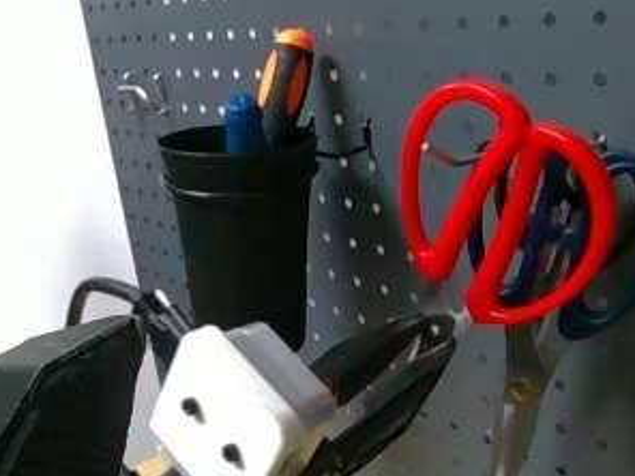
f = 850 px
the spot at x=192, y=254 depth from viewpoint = 18 in.
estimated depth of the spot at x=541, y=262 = 13 in.
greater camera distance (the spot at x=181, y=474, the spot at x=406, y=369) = The spot at x=406, y=369.
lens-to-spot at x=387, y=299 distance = 20 in.
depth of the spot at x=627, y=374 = 15 in.
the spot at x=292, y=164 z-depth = 17 in.
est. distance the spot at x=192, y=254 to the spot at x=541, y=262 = 8 in.
